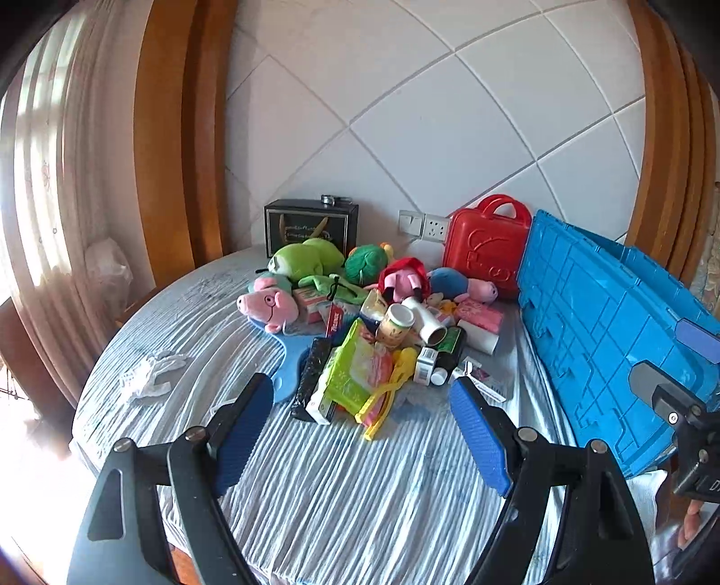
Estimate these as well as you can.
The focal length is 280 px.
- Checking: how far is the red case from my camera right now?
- The camera is 670 mm from the red case.
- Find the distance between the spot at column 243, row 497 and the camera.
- Maybe 276 mm.
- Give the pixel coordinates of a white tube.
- column 428, row 322
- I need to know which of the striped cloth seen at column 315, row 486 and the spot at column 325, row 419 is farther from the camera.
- Farther: the spot at column 325, row 419
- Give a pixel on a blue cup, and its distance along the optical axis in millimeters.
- I can't answer that: there isn't a blue cup in the photo.
